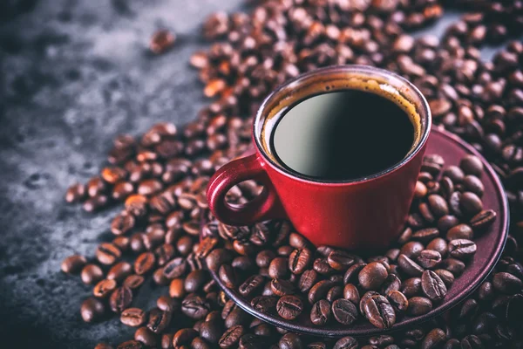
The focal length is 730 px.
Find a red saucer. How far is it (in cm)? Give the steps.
Position in the image: (462, 282)
Opposite edges: (295, 331), (504, 195)
Span in pixels = sqrt((504 - 295)^2 + (331 - 195)^2) = 249 px
Real span: about 9.9 cm
Distance from the camera = focal length * real span / span in pixels = 730 * 9.9 / 249 = 29.0 cm
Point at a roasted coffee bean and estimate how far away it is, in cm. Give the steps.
Position in the image: (379, 311)
Opposite edges: (369, 298), (390, 325)
Span in pixels = sqrt((390 - 369)^2 + (325 - 298)^2) = 34 px
Real span: about 1.3 cm
Distance from the camera = focal length * real span / span in pixels = 730 * 1.3 / 34 = 27.9 cm
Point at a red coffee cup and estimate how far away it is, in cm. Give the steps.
Position in the image: (326, 200)
Opposite edges: (211, 210), (427, 137)
Span in pixels = sqrt((427 - 211)^2 + (210 - 137)^2) = 228 px
Real span: about 8.7 cm
Distance from the camera = focal length * real span / span in pixels = 730 * 8.7 / 228 = 27.9 cm
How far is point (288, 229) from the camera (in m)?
0.31
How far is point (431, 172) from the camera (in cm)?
32.0
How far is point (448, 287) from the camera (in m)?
0.28
